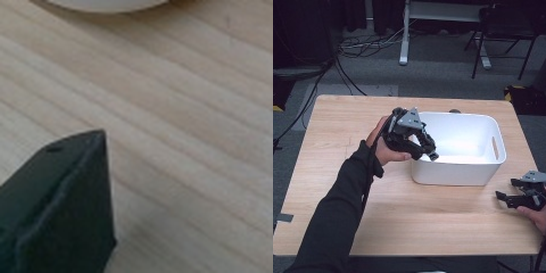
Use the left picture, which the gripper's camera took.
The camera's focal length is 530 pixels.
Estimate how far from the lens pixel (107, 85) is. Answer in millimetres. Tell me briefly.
In this image, the depth of pixel (107, 85) is roughly 132 millimetres.
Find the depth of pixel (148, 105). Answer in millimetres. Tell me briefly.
The distance from the camera to pixel (148, 105) is 127 millimetres.
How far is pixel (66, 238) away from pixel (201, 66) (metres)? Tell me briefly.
Pixel (66, 238) and pixel (201, 66) are 0.07 metres apart.
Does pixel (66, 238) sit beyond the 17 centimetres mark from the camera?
no
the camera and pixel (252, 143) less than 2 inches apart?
no
